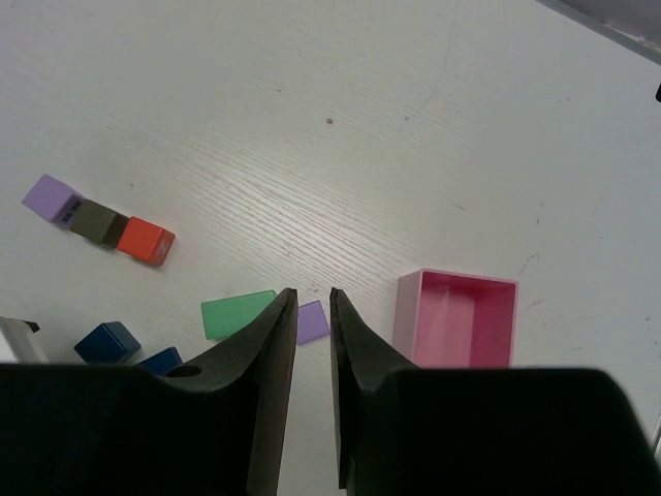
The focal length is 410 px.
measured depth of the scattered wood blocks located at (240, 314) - 32.1 cm
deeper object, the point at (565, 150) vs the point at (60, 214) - The point at (565, 150)
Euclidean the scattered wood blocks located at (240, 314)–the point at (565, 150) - 34.1 cm
